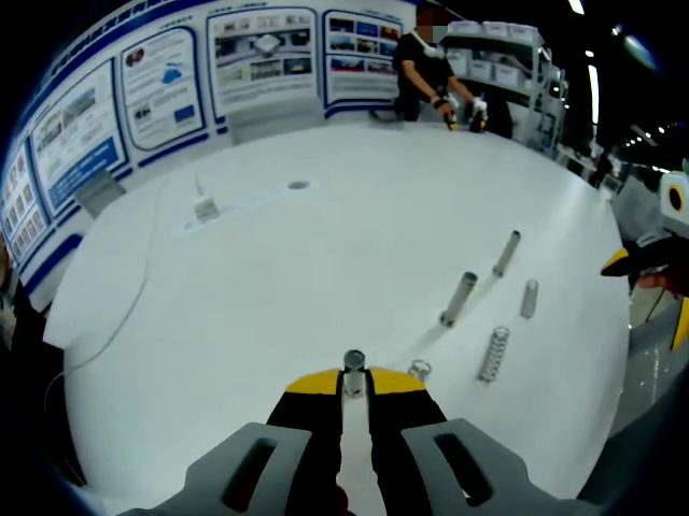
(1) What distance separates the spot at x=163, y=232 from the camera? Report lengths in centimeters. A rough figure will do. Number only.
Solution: 31
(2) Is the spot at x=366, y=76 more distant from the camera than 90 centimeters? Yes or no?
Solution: Yes
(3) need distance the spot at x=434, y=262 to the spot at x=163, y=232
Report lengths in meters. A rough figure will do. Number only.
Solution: 0.43
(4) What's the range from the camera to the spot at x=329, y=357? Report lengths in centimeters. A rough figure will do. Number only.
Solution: 17
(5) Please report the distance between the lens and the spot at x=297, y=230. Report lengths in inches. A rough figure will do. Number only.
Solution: 11
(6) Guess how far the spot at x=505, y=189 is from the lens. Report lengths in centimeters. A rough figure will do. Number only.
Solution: 42
